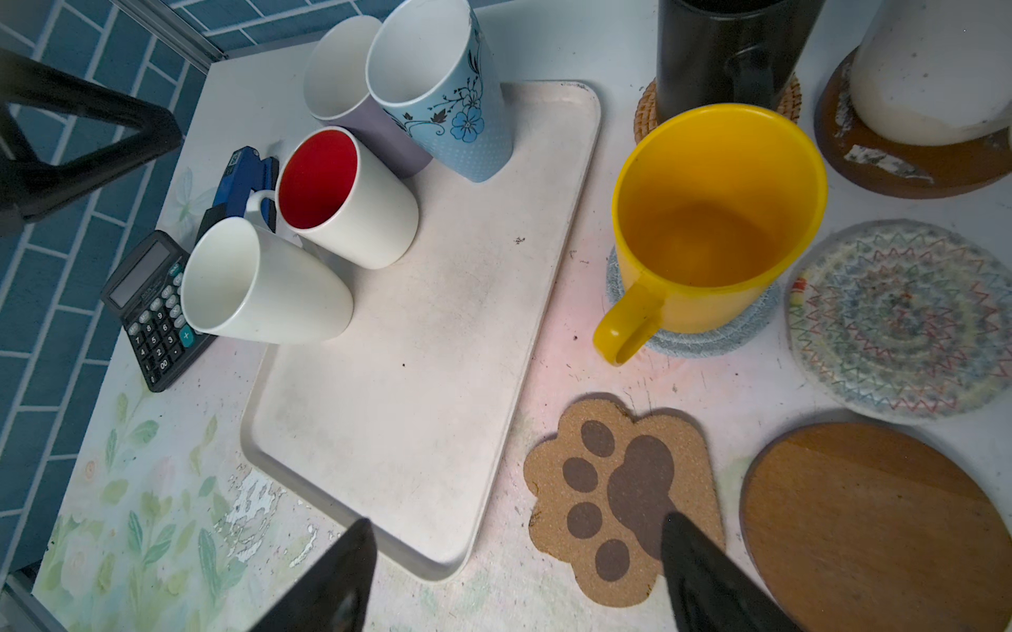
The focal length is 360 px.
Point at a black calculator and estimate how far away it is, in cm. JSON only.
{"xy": [142, 286], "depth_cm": 42.9}
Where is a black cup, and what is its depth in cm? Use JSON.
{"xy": [729, 45], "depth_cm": 17.6}
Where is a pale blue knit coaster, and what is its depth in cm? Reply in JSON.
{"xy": [711, 343], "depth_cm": 23.0}
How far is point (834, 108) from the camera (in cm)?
22.7
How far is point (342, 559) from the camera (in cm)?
7.7
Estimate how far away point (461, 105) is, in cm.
23.2
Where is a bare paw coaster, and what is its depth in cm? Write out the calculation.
Pixel: (616, 472)
Edge pixels: (531, 518), (713, 482)
Apparent span = √((713 − 531)² + (518 − 482)²) = 186 px
Physical span ≈ 11.9 cm
Depth = focal length × physical span ÷ apparent span = 360 × 11.9 ÷ 186 = 23.0 cm
